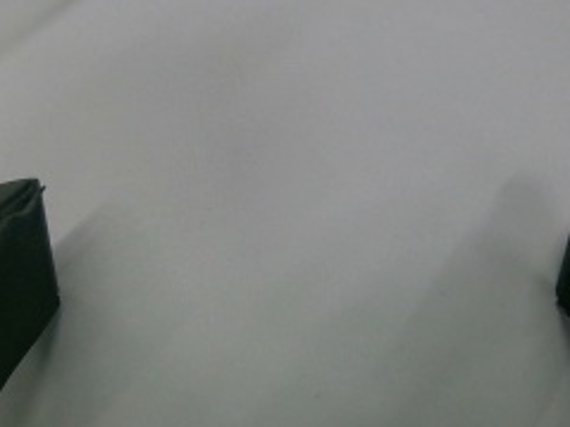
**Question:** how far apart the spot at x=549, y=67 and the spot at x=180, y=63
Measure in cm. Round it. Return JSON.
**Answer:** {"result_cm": 8}

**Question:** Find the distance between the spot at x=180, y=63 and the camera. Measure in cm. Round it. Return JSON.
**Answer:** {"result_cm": 12}

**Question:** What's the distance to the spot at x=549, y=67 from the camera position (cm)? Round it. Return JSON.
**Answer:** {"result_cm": 12}

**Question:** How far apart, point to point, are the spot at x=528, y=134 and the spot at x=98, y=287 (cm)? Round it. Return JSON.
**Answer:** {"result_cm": 9}

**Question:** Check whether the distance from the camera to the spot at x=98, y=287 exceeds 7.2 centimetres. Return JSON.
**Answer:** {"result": true}

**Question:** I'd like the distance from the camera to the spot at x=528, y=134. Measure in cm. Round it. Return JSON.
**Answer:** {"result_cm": 11}

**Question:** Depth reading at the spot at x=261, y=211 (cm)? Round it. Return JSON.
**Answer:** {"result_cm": 10}

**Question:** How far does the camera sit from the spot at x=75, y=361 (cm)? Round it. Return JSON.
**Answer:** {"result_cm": 9}

